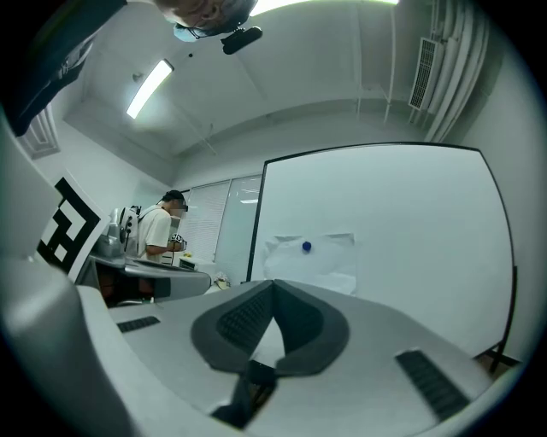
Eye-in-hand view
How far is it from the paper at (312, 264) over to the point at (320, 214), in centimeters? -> 16.1 cm
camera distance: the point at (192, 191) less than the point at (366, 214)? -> no
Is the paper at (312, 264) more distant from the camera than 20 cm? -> yes
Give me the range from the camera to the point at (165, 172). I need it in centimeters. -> 262.7 cm
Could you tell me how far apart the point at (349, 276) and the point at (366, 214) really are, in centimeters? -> 18.8 cm
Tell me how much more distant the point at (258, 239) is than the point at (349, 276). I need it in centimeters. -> 17.5 cm
